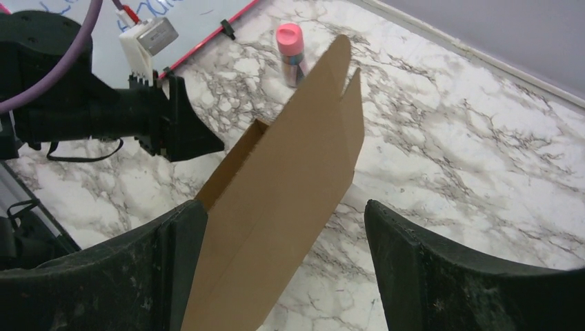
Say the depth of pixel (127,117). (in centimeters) around 31.4 centimeters
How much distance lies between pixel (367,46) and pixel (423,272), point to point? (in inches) around 23.0 inches
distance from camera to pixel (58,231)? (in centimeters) around 52.6 centimeters
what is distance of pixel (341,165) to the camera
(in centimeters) around 38.7 centimeters
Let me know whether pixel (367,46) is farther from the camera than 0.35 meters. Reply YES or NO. YES
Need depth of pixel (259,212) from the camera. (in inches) around 10.3 inches
